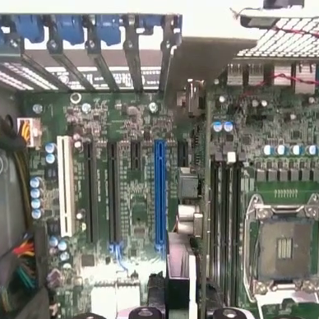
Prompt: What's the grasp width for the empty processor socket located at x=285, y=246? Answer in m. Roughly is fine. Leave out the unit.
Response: 0.05

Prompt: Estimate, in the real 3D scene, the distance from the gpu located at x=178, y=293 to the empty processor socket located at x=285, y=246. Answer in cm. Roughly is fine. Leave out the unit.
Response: 21

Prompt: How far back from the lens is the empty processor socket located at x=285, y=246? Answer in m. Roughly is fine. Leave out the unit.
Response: 0.30

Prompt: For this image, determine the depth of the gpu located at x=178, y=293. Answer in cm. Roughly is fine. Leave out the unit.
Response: 12

